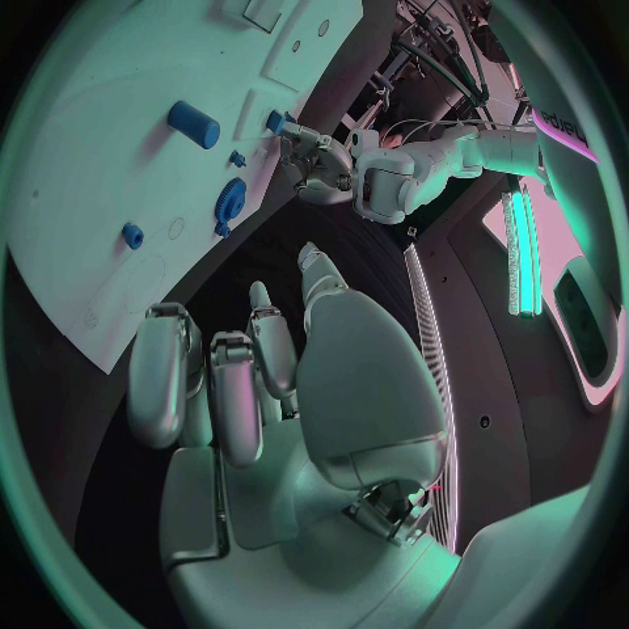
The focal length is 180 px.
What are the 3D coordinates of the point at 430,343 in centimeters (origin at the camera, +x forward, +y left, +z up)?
(152.6, -121.2, -23.7)

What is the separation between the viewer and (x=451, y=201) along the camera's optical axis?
2203 mm

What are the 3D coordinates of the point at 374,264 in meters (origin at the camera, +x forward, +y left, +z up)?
(1.806, -0.694, 0.437)

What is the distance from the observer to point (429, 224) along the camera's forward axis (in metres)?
2.474

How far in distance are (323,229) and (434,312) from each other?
1.407 metres

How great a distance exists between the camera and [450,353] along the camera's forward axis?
1293 mm

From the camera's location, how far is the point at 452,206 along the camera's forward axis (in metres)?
2.186

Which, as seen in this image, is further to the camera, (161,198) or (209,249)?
(209,249)

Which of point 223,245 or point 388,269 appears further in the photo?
point 388,269

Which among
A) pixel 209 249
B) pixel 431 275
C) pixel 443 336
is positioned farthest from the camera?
pixel 431 275

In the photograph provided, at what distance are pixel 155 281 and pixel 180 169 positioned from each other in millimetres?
111

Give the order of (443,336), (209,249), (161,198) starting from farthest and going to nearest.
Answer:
(443,336) > (209,249) > (161,198)

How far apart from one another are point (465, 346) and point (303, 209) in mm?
1752

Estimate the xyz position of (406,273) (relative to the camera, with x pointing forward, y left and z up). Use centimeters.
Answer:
(233.7, -142.2, 48.6)

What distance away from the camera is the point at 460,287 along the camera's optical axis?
4.897 feet

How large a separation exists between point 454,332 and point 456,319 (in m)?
0.125

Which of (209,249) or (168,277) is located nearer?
(168,277)

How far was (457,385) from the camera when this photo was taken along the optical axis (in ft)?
3.571

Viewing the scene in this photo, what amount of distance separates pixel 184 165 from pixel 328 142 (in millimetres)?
195

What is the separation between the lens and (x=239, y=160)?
17.4cm

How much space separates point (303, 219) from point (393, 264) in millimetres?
1413

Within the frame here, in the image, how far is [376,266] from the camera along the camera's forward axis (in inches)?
71.87

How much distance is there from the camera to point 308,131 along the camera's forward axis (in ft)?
0.667
